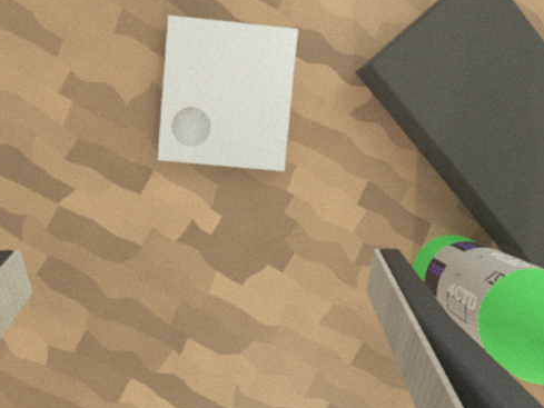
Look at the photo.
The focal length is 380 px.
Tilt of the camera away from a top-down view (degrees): 11
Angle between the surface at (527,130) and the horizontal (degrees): 0
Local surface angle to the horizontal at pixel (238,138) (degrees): 0
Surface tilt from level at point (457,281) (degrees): 90
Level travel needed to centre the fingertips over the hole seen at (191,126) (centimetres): 4.2
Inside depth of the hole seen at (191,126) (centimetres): 1.0
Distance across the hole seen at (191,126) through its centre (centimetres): 2.2
